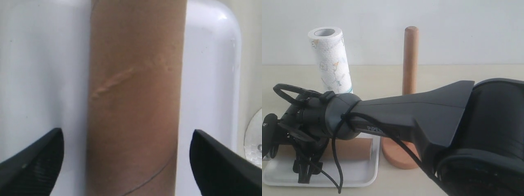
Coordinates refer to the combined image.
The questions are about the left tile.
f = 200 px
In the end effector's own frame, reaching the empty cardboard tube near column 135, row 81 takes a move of 3 millimetres right, 44 millimetres up and 16 millimetres back.
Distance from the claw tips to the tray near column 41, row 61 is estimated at 71 millimetres.
